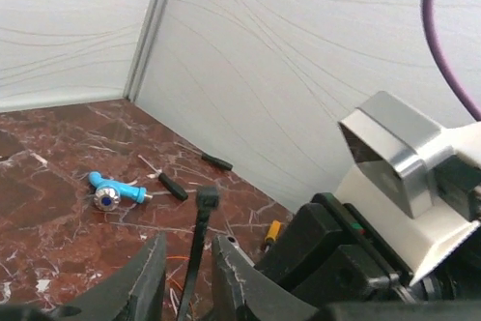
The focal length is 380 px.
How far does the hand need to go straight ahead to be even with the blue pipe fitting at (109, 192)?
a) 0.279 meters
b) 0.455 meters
a)
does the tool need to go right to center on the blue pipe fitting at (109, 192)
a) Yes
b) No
b)
